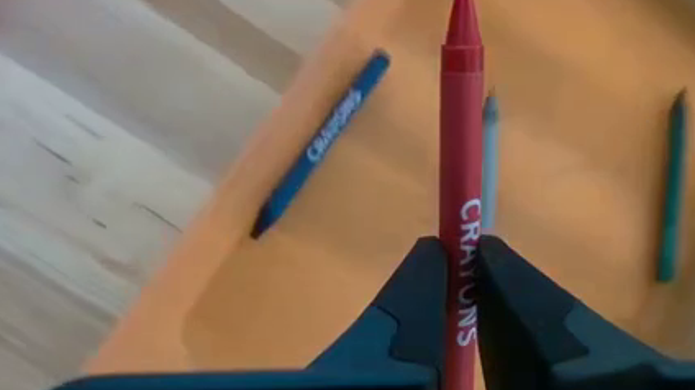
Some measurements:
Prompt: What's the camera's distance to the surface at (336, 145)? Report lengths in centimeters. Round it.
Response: 22 cm.

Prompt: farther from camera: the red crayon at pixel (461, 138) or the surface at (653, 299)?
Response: The surface at (653, 299).

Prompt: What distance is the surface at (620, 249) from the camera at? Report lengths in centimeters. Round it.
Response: 23 cm.

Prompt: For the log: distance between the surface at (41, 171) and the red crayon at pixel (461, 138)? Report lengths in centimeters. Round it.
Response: 17 cm.

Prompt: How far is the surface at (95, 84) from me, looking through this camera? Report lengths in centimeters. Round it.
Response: 21 cm.

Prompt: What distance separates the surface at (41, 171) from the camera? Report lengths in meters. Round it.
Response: 0.21 m.

